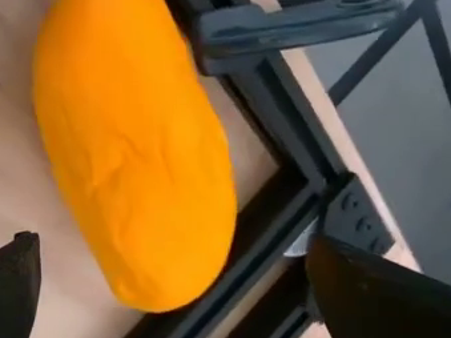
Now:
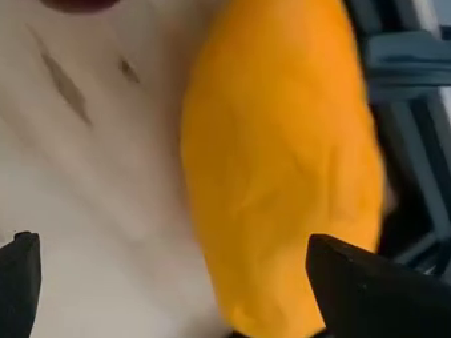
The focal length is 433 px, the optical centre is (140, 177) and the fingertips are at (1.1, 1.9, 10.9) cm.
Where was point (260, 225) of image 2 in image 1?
[113, 202]
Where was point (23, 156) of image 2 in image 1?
out of view
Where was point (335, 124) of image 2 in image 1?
[163, 97]
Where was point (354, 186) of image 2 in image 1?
[194, 155]
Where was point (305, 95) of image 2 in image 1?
[124, 74]
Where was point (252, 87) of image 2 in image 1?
[81, 74]
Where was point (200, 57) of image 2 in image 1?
[40, 54]
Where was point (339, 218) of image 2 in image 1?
[182, 183]
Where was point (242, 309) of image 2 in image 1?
[124, 285]
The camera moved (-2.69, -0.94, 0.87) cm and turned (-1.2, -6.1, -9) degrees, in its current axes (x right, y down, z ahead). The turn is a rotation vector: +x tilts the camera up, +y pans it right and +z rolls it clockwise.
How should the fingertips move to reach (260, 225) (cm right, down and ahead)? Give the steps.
Match in image 1: (113, 202)
Lens distortion: small
Without the rotation = (113, 202) rotated by (1.2, 6.1, 9) degrees = (156, 192)
Disparity in x = 156 − 260 = -104 px
Pixels from centre = 156 − 140 = 16 px
Depth = (focal length × move right − pixels from centre × move ahead) ÷ disparity = (433 × (-2.69) − 16 × 0.87) ÷ (-104) = (-1164.77 − 13.92) ÷ (-104) = -1178.69 ÷ (-104) = 11.3 cm
Right of the camera = (x − centre x) × depth ÷ focal length = (260 − 140) × 11.3 ÷ 433 = 3.1 cm
Down from the camera = (y − centre y) × depth ÷ focal length = (225 − 177) × 11.3 ÷ 433 = 1.3 cm
From the fingertips = (right, down, depth) − fingertips = (3.1, 1.3, 11.3) − (1.1, 1.9, 10.9) = (2.0, -0.6, 0.4) cm
Is that point where the fingertips would close? maybe
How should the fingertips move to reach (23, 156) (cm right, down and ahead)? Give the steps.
Match in image 1: out of view, so can't triangulate
Estimated depth ≈ 14.4 cm
Right of the camera = (x − centre x) × depth ÷ focal length = (23 − 140) × 14.4 ÷ 433 = -3.9 cm
Down from the camera = (y − centre y) × depth ÷ focal length = (156 − 177) × 14.4 ÷ 433 = -0.7 cm
From the fingertips = (right, down, depth) − fingertips = (-3.9, -0.7, 14.4) − (1.1, 1.9, 10.9) = (-5.0, -2.6, 3.5) cm
Is that point where the fingertips would close? no
